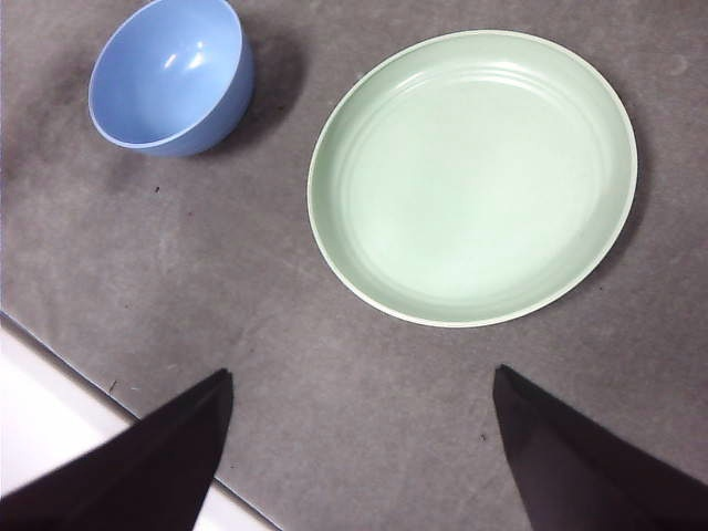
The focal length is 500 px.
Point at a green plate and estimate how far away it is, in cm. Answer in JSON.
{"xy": [475, 174], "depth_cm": 33.1}
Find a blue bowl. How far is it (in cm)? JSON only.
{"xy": [169, 74], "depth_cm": 43.0}
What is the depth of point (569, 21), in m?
0.349
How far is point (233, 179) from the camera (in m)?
0.393
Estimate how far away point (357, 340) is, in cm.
32.5
